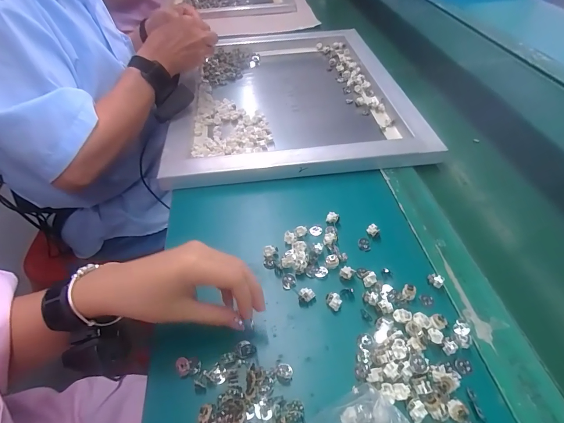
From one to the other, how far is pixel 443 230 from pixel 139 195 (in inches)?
20.82

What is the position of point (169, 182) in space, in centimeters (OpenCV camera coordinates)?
(-16.0, -4.0, 47.1)

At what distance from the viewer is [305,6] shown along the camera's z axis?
106.2 centimetres

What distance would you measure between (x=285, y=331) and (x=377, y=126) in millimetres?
393

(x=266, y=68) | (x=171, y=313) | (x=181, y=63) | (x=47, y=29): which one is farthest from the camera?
(x=266, y=68)

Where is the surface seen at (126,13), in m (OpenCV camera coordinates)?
(-0.572, -0.729, 1.222)

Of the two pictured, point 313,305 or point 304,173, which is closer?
point 313,305

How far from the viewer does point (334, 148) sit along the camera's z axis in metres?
0.49

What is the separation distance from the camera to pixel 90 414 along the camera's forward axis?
0.38 m

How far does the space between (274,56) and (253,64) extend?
0.240 feet

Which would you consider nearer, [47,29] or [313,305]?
[313,305]

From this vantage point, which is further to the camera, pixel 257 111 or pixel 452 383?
pixel 257 111

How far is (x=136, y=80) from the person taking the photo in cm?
50.3

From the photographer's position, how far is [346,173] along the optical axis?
0.49 metres

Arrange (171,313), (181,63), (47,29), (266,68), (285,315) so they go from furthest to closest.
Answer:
(266,68) → (181,63) → (47,29) → (285,315) → (171,313)

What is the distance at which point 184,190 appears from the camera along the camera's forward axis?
1.580 feet

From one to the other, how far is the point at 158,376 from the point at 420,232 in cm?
32.9

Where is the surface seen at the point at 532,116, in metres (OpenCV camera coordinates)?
(0.471, -0.178, 0.627)

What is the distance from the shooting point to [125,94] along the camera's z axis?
0.50 m

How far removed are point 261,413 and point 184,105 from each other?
47.7 cm

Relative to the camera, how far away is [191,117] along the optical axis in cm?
58.0

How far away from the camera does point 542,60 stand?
762mm

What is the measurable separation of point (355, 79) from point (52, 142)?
54.1cm
